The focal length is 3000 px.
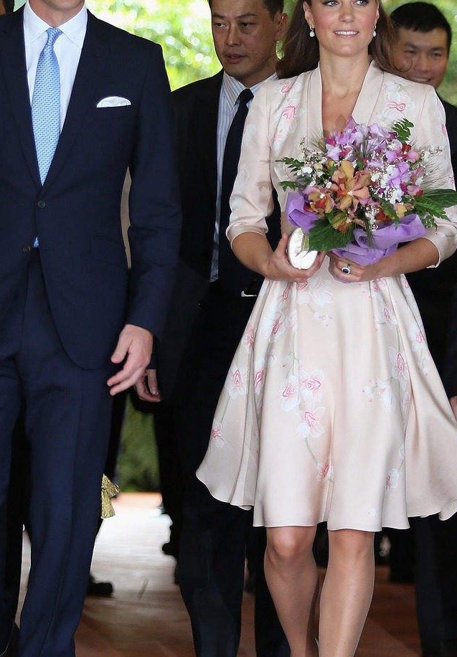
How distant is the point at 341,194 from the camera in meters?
7.40

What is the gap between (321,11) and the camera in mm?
8245

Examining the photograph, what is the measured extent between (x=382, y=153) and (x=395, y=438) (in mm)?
799

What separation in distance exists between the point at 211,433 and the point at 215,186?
1.35 m

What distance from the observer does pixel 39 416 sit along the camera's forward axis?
802cm

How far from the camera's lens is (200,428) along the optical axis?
368 inches

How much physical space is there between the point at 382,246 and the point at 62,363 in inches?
37.5

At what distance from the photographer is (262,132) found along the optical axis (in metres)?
8.45

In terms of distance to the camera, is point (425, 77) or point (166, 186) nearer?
point (166, 186)

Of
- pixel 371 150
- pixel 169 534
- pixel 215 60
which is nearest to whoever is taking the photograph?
pixel 371 150

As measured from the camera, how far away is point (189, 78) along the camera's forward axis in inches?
1114

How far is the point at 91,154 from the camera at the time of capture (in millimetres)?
8010

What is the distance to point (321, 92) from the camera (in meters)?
8.37

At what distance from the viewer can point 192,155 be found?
958 cm

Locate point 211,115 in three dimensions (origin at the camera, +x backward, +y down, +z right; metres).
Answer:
(-9.59, -0.68, -0.05)

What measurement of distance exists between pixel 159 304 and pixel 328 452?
24.6 inches

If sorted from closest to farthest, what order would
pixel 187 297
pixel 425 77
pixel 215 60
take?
pixel 187 297 < pixel 425 77 < pixel 215 60

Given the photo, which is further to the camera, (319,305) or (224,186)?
(224,186)

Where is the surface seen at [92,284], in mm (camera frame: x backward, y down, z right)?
(-7987, -118, -362)

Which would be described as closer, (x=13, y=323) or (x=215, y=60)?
(x=13, y=323)

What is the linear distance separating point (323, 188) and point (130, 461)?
1286cm

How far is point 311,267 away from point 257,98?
97 centimetres

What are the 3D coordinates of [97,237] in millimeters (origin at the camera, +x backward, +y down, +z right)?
(-8042, -246, -353)
